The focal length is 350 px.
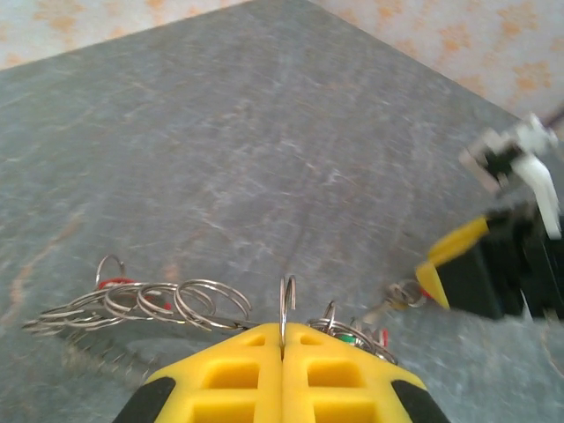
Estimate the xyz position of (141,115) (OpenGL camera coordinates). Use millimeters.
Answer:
(-158, 112, -400)

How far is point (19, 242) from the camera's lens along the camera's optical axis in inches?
11.22

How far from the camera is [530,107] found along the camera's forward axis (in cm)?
58.1

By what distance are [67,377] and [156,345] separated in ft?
0.20

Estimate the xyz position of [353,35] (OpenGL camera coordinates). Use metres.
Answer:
(0.138, 0.319, -0.622)

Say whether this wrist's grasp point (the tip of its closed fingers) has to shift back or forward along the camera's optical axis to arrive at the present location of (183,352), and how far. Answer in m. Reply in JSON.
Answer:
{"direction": "forward", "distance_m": 0.163}

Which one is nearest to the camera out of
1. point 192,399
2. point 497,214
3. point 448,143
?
point 192,399

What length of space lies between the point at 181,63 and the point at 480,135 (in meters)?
0.44

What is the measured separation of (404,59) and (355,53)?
0.09 meters

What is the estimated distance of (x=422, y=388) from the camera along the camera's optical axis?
0.203 ft

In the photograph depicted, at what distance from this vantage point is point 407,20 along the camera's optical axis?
2.115 ft

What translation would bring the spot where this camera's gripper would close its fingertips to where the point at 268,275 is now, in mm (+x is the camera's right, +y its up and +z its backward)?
(-9, -21, -213)

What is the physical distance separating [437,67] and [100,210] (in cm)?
63.3

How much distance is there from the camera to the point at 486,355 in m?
0.30

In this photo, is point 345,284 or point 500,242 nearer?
point 500,242

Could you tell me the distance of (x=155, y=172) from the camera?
0.35 meters

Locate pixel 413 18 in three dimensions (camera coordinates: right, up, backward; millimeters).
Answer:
(252, 359, -635)

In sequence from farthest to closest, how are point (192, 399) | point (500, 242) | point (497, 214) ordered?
point (497, 214) → point (500, 242) → point (192, 399)

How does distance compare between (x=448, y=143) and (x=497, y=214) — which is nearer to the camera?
(x=497, y=214)

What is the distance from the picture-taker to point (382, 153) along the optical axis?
1.425ft

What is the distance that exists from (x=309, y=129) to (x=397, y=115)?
14.5 centimetres

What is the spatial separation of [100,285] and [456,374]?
11.63 inches

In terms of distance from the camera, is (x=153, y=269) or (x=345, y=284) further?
(x=345, y=284)

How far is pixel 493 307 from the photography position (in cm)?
24.4

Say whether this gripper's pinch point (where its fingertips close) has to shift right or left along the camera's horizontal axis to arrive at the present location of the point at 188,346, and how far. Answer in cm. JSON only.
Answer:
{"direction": "left", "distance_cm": 6.9}

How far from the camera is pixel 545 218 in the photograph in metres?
0.22

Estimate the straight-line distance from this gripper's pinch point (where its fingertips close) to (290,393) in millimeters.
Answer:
34
